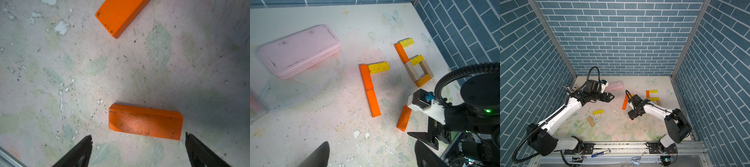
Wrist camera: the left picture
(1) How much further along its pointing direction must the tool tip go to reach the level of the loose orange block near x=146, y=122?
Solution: Ignoring sideways offset, the loose orange block near x=146, y=122 is ahead of the fingertips along the approach axis by 2.2 centimeters.
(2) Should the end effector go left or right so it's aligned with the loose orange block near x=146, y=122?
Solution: To grasp the loose orange block near x=146, y=122, the jaws have to slide right.
